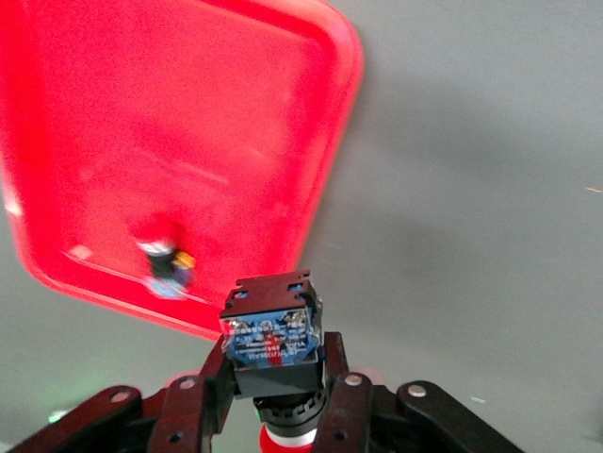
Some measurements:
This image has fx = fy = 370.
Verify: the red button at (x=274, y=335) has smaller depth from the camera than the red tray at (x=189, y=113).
yes
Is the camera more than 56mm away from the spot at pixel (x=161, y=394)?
yes
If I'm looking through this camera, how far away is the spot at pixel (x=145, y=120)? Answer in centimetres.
~29.8cm
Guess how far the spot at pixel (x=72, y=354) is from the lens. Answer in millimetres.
~491mm
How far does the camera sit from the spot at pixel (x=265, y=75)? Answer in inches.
~10.4in
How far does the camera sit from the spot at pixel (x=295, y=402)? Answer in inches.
~5.6in
